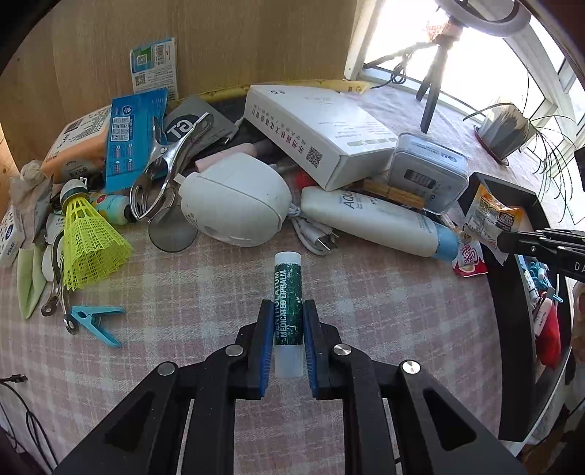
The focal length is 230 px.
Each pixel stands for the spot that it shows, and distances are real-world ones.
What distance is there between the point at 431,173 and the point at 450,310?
0.402ft

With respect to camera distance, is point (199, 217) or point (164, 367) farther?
point (199, 217)

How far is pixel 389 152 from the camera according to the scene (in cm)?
16.7

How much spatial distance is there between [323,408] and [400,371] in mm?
90

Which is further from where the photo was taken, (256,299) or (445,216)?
(445,216)

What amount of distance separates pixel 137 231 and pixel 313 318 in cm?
15.2

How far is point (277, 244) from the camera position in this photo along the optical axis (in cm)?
16.4

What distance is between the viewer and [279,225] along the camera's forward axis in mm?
140

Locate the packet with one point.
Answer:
(489, 215)

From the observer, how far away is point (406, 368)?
0.203 ft

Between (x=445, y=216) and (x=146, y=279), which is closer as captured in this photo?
(x=146, y=279)

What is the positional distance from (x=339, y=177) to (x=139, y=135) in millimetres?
184

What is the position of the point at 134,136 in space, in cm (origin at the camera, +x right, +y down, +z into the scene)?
(-14.6, -10.5, 15.6)

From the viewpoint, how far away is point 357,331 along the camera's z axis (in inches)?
5.76

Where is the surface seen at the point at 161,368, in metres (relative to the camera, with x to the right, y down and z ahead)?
(-0.045, 0.043, 0.061)

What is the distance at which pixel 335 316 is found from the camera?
14.8 centimetres

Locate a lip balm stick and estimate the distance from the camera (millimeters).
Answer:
(289, 277), 121 millimeters

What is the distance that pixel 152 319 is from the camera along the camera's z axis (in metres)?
0.130

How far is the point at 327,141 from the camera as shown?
13.3cm

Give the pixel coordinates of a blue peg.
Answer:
(95,321)
